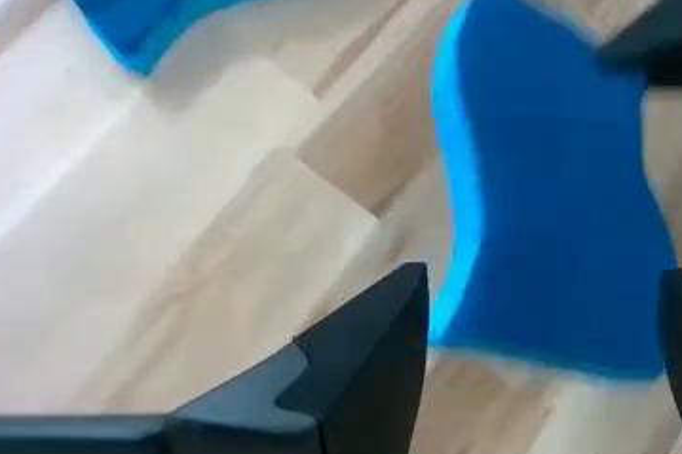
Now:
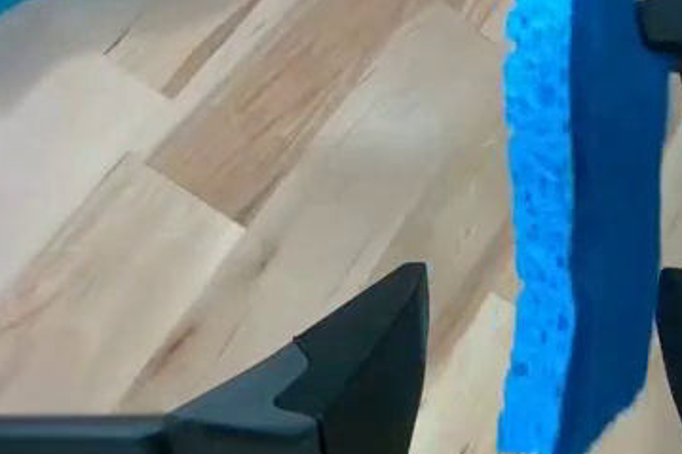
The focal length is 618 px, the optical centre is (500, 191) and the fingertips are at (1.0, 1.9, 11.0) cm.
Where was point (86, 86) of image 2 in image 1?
[251, 87]
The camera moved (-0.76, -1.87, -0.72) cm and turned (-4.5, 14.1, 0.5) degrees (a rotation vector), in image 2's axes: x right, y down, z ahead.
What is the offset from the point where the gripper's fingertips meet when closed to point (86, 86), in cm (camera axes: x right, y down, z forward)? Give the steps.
In image 1: (251, 87)
Lens distortion: small
Corrected for the turn = (251, 87) rotated by (4.5, -14.1, -0.5) degrees = (42, 20)
Parallax in y = 20 - 86 = -66 px
Pixels from centre = 20 - 191 = -171 px
Depth = (focal length * move down - pixels from centre * move ahead) / parallax = (618 * (-1.87) - (-171) * (-0.72)) / (-66) = (-1155.66 - 123.12) / (-66) = -1278.78 / (-66) = 19.4 cm
Right of the camera ~ -13.2 cm
Down from the camera ~ -3.4 cm
Offset = (right, down, depth) - fingertips = (-13.2, -3.4, 19.4) - (1.0, 1.9, 11.0) = (-14.2, -5.3, 8.4) cm
If I closed now, would that point be between the fingertips? no
